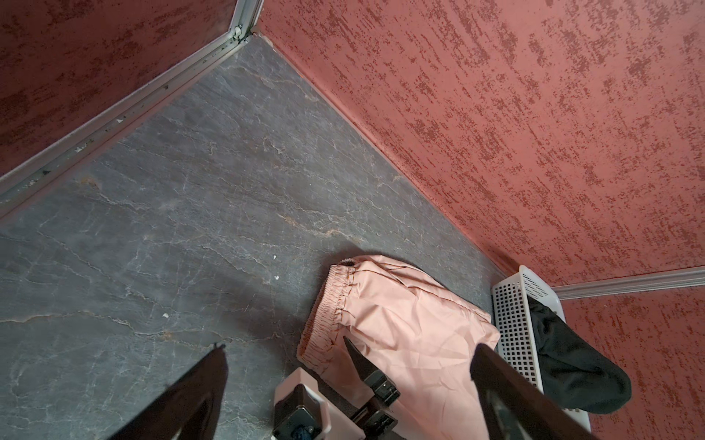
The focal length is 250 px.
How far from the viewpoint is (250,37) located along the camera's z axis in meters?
0.499

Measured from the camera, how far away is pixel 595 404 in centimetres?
59.0

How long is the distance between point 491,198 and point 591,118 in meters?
0.255

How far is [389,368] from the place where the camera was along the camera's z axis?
40.3 cm

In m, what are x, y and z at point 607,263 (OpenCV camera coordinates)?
(0.768, 0.126, 0.736)

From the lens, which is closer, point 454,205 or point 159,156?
point 159,156

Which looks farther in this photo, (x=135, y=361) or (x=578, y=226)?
(x=578, y=226)

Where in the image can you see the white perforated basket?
[511,304]

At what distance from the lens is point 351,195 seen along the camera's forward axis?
1.727ft

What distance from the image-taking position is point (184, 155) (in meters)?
0.348

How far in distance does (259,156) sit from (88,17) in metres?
0.223

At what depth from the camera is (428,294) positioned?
0.479 meters

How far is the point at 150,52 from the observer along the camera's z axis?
353 millimetres

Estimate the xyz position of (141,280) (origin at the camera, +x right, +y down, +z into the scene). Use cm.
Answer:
(-23.3, 6.5, 27.7)

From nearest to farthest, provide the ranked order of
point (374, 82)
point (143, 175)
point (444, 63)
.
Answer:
point (143, 175) < point (444, 63) < point (374, 82)

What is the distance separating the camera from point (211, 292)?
0.314 m

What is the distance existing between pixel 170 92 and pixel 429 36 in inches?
17.72

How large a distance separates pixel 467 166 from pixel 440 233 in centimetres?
18.1

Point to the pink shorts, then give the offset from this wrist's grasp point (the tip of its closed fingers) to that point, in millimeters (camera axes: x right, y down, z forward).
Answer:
[412,342], offset (112, 157, 348)
